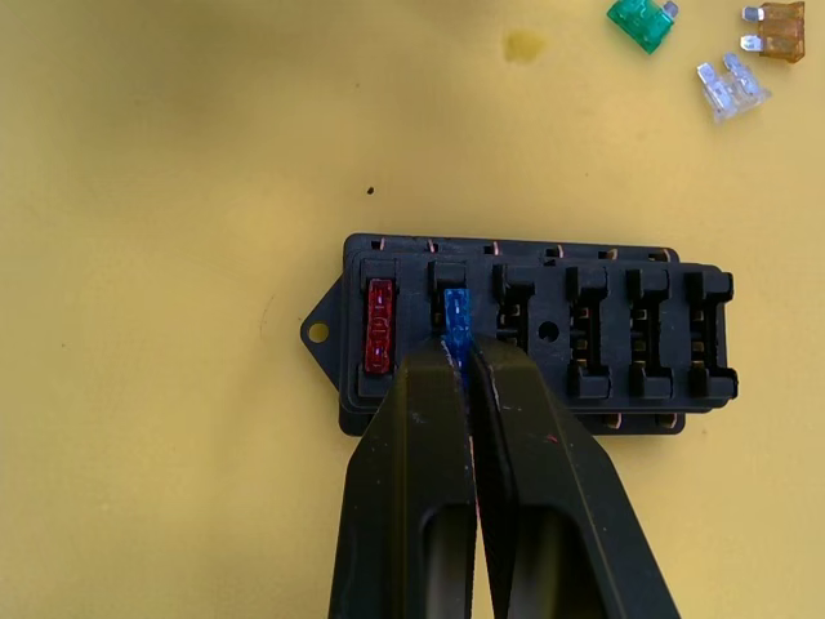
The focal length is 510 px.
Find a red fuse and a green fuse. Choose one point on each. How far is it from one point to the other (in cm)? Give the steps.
Red fuse: pixel (380, 325), depth ≈ 10.9 cm
Green fuse: pixel (641, 19), depth ≈ 14.9 cm
Offset across the image ≈ 11.7 cm
Depth offset = 14.9 - 10.9 = 4.0 cm
Distance = √(offset across the image² + depth offset²) = √(11.7² + 4.0²) = 12.4 cm
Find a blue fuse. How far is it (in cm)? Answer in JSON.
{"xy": [454, 315], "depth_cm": 10.7}
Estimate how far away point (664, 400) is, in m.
0.115
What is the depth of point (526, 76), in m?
0.146
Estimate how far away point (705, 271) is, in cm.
11.5
